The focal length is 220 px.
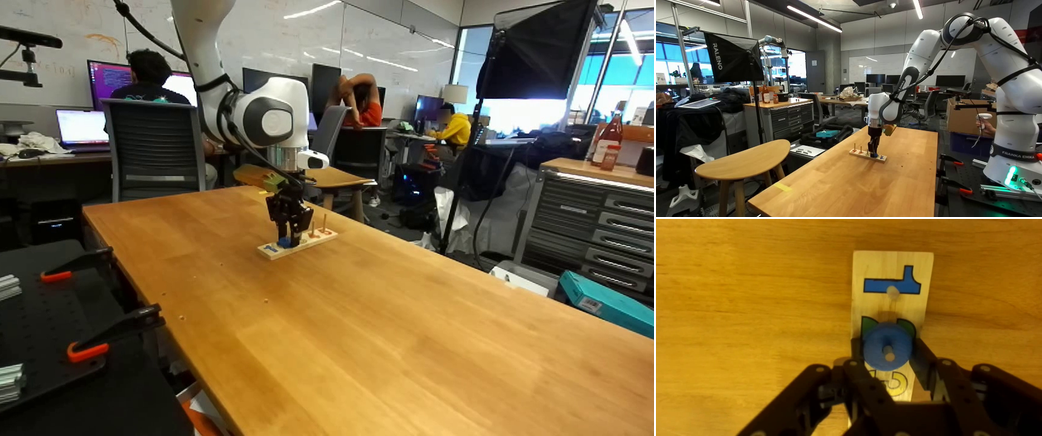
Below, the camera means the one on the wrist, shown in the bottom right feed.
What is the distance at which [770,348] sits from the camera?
0.187 metres

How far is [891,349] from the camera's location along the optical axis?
0.154 meters

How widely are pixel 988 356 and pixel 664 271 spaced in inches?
10.32

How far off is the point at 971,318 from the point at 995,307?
0.019 metres

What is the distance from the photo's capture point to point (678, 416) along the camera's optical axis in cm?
21.8

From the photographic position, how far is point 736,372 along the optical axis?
0.197 m

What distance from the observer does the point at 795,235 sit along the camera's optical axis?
153mm

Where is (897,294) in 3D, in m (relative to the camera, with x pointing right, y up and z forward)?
(0.035, 0.025, 0.161)

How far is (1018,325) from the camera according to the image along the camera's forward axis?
6.82 inches

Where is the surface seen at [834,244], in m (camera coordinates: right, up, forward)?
(-0.011, 0.059, 0.154)

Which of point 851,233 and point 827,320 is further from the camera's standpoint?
point 827,320

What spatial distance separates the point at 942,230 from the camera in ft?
0.489

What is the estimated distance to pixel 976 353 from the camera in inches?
7.23

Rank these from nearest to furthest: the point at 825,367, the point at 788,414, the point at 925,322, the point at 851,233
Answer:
1. the point at 788,414
2. the point at 825,367
3. the point at 851,233
4. the point at 925,322

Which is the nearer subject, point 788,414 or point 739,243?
point 788,414

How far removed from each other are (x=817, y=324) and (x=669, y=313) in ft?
0.390

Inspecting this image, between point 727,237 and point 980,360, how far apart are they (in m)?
0.217

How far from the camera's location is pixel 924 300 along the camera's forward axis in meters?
0.163

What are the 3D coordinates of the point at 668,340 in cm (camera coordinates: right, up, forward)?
(-15.3, -1.0, 18.7)

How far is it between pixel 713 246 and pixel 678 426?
0.187 m

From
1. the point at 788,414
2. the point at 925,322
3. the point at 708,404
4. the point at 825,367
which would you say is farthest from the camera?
the point at 708,404

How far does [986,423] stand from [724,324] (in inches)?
7.30

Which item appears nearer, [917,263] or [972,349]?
[917,263]
